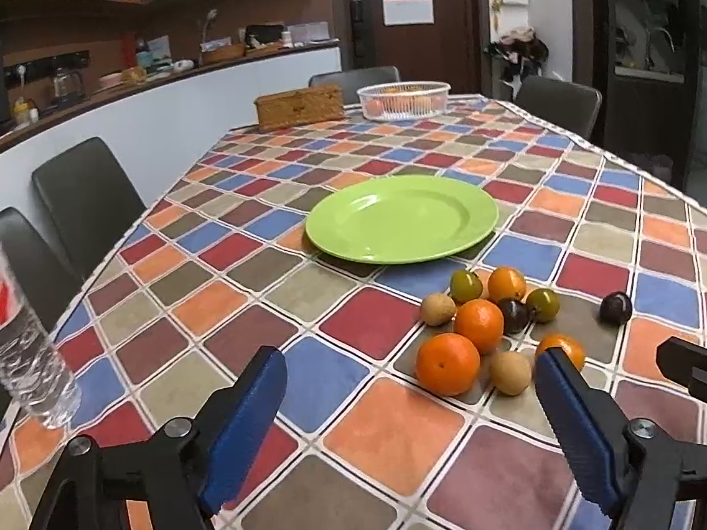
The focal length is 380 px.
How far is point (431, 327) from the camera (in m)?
0.30
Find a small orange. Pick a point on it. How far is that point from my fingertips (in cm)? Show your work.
Where the fingertips would meet: pixel (409, 349), depth ≈ 13.1 cm
Small orange: pixel (447, 364), depth ≈ 22.8 cm
Forward = object depth - fingertip depth = 22.8 - 13.1 = 9.7 cm
Right of the fingertips ≈ 2.3 cm
Down from the fingertips ≈ 3.6 cm
Distance = sqrt(forward^2 + right^2 + down^2) = sqrt(9.7^2 + 2.3^2 + 3.6^2) = 10.6 cm
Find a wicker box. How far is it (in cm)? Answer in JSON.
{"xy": [319, 103], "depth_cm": 101.6}
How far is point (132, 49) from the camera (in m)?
1.65
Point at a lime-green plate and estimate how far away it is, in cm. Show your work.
Location: (395, 218)
Edge pixels: (305, 227), (497, 211)
Apparent size = sqrt((497 - 305)^2 + (227 - 211)^2) = 193 px
Physical size ≈ 21.8 cm
Depth = focal length * physical size / apparent size = 380 * 21.8 / 193 = 42.9 cm
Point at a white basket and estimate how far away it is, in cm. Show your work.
Location: (388, 101)
Edge pixels: (360, 104), (447, 98)
Apparent size = sqrt((447 - 360)^2 + (104 - 98)^2) = 87 px
Physical size ≈ 23.5 cm
Depth = focal length * physical size / apparent size = 380 * 23.5 / 87 = 102.6 cm
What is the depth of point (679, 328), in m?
0.27
